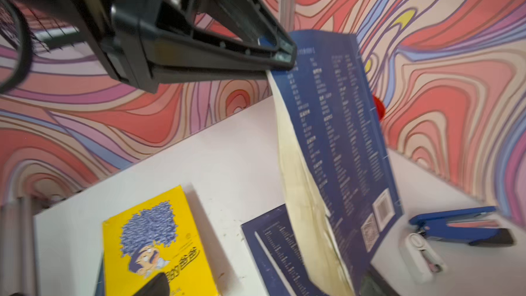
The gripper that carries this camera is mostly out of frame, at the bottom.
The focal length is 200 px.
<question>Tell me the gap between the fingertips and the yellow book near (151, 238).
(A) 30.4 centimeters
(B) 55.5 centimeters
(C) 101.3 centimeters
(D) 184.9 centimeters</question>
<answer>(A) 30.4 centimeters</answer>
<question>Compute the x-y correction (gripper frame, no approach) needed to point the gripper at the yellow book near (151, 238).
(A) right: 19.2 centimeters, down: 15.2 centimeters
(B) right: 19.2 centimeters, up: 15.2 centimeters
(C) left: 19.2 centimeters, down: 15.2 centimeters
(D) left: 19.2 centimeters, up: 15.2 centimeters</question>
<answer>(C) left: 19.2 centimeters, down: 15.2 centimeters</answer>
